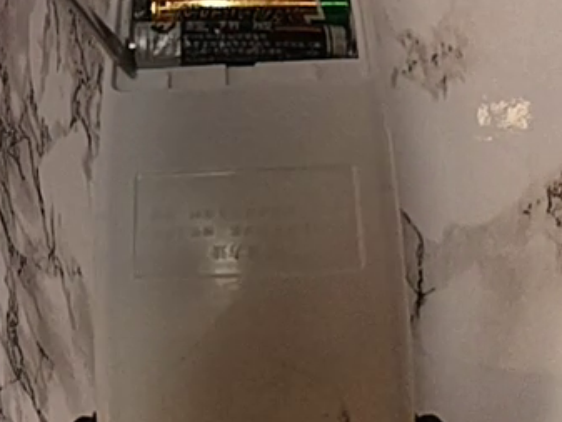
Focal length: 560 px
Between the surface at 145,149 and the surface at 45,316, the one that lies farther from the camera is the surface at 45,316.
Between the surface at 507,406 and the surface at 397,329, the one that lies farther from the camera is the surface at 507,406.
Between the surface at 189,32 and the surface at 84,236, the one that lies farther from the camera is the surface at 84,236.
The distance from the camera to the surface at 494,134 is 11cm.
